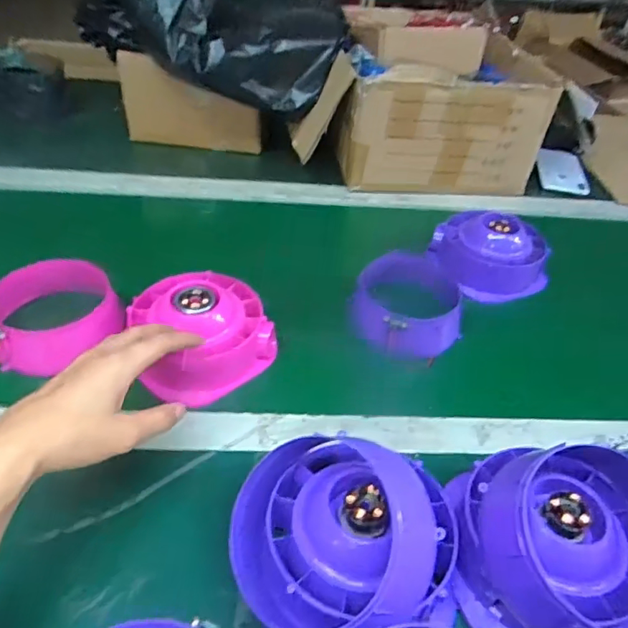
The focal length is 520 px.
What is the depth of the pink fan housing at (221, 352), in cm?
51.8
